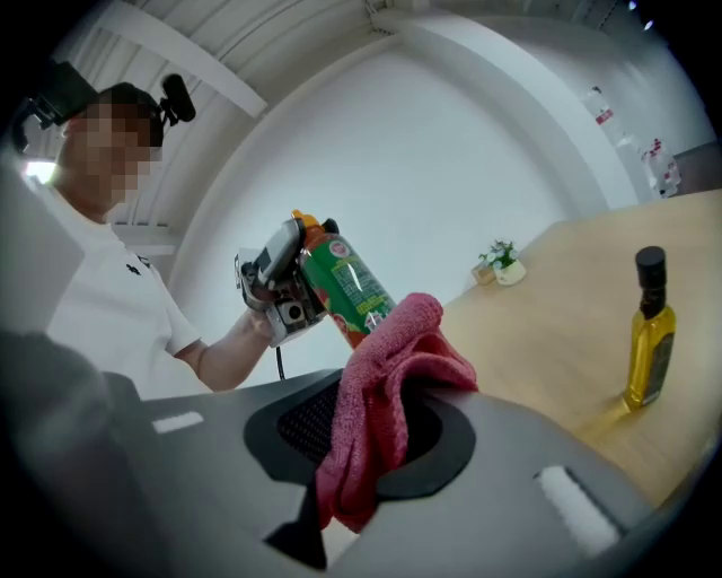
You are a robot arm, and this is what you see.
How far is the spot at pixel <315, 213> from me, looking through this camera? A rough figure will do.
39 inches.

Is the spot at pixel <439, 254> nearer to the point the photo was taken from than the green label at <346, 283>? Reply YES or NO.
NO.

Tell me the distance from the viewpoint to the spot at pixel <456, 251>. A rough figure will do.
33 inches.

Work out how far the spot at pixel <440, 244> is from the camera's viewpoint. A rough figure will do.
33 inches.

